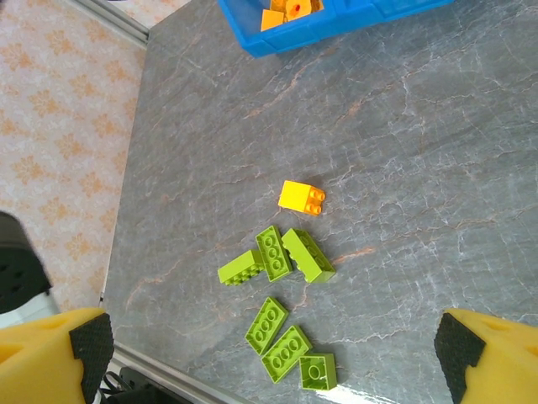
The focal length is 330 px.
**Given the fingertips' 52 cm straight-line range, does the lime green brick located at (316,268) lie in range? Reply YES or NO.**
YES.

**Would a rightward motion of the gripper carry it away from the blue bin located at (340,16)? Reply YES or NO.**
NO.

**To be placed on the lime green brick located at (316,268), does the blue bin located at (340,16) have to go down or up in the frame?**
down

